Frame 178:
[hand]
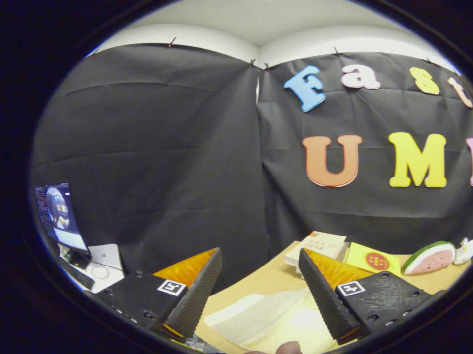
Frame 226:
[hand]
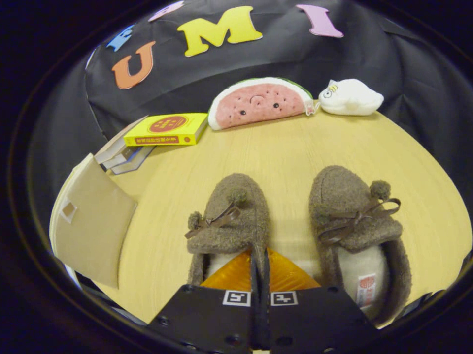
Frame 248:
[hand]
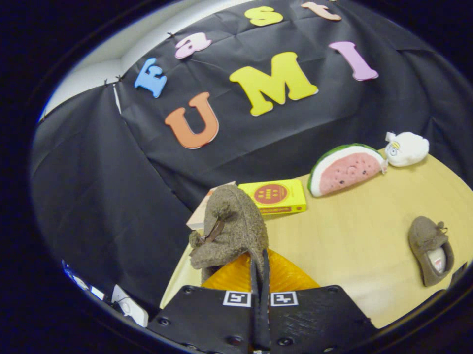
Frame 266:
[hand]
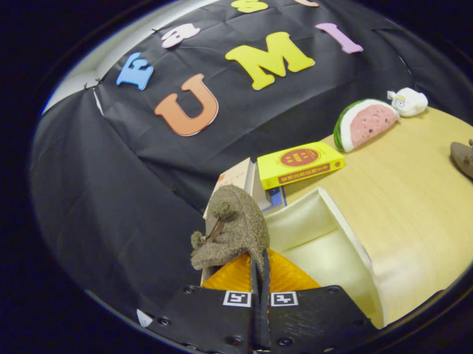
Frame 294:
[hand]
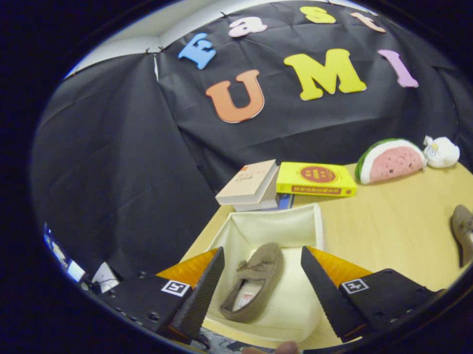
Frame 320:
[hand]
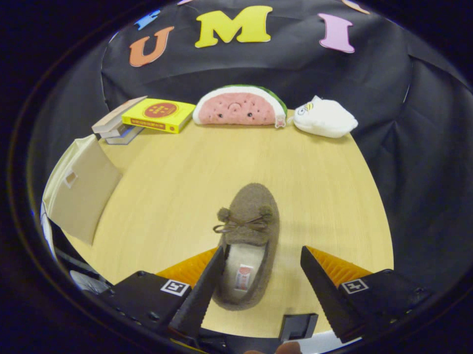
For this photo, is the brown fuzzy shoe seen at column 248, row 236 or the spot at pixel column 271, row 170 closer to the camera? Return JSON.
{"answer": "brown fuzzy shoe seen at column 248, row 236"}

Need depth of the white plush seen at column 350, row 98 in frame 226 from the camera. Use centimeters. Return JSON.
{"answer_cm": 28.3}

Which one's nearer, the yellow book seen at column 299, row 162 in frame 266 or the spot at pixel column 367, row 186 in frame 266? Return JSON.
{"answer": "spot at pixel column 367, row 186 in frame 266"}

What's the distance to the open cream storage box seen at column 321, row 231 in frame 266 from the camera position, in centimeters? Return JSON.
{"answer_cm": 25.4}

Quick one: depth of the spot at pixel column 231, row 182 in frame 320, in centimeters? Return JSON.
{"answer_cm": 34.3}

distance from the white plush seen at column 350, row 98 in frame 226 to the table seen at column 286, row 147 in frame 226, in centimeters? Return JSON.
{"answer_cm": 25.5}

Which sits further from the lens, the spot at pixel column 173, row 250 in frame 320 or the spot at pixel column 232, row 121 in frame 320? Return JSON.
{"answer": "spot at pixel column 232, row 121 in frame 320"}

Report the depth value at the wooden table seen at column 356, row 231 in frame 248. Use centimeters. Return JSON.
{"answer_cm": 30.9}

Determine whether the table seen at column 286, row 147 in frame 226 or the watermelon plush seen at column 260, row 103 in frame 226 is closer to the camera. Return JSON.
{"answer": "table"}

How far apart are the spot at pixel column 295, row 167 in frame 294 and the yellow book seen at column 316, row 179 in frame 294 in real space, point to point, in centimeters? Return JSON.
{"answer_cm": 11.2}

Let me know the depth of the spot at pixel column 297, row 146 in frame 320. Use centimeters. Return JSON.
{"answer_cm": 41.8}

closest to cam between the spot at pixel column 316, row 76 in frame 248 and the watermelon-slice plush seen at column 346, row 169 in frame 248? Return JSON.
{"answer": "watermelon-slice plush seen at column 346, row 169 in frame 248"}

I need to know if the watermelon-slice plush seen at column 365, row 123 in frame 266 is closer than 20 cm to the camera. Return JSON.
{"answer": false}

